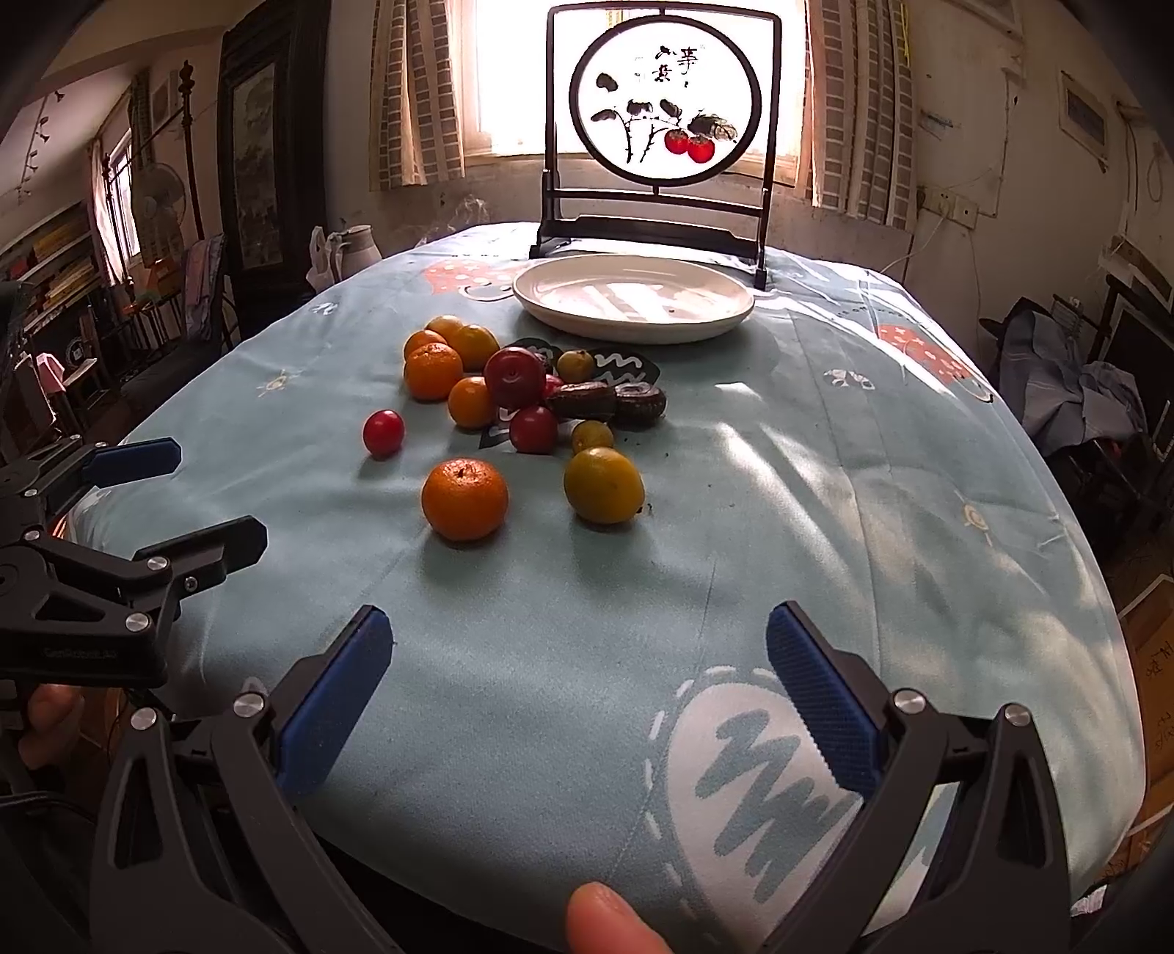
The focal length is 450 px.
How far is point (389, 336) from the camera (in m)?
0.424
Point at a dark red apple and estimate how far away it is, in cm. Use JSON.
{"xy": [515, 376], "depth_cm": 26.5}
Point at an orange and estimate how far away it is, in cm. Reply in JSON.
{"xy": [467, 494], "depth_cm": 21.0}
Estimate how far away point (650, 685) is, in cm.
16.0
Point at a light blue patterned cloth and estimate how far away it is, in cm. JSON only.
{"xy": [580, 710], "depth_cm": 15.1}
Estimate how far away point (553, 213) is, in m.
0.649
